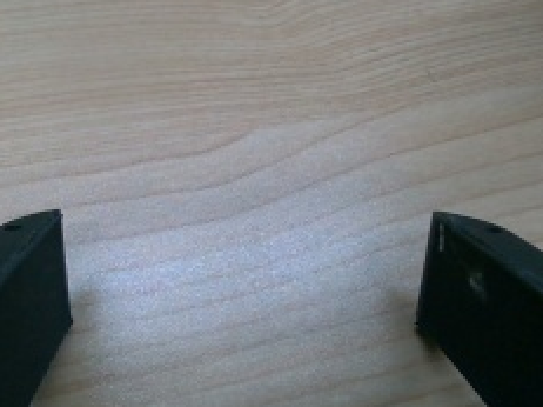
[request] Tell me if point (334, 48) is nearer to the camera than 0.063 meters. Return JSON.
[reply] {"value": false}
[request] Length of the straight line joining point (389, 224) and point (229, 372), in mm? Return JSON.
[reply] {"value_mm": 50}
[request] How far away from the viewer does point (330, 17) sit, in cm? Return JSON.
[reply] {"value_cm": 15.3}
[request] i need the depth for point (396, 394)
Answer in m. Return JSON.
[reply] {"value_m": 0.103}
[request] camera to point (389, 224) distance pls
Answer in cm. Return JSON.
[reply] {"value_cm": 12.2}
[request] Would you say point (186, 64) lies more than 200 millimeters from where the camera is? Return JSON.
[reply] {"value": false}
